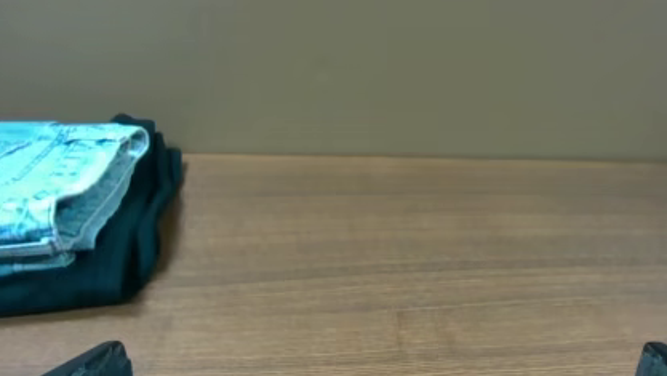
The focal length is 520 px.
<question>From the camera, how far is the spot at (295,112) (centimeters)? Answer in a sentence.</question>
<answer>From the viewpoint of this photo, the spot at (295,112) is 60.2 centimeters away.</answer>
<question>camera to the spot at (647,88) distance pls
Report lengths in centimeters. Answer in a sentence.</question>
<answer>Seen from the camera, the spot at (647,88) lies at a depth of 61.3 centimeters.</answer>
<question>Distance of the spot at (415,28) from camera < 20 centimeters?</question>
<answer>No.</answer>
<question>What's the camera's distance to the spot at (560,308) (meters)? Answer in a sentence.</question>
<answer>In camera coordinates, the spot at (560,308) has a depth of 0.401 meters.</answer>
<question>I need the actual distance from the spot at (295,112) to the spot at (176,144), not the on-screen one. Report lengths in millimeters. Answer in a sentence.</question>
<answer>The straight-line distance between the spot at (295,112) and the spot at (176,144) is 141 millimeters.</answer>
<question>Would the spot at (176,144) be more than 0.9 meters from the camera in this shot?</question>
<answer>No.</answer>
